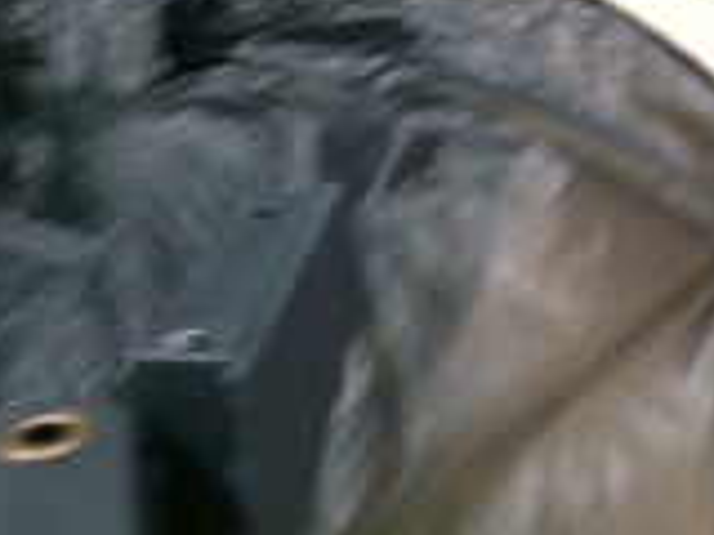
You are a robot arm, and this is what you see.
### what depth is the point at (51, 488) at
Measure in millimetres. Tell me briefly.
Somewhere near 69 millimetres.

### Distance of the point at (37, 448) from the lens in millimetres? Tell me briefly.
Looks like 75 millimetres.

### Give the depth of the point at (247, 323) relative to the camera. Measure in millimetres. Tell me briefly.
Depth: 82 millimetres.

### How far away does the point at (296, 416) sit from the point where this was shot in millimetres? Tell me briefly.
93 millimetres or so.

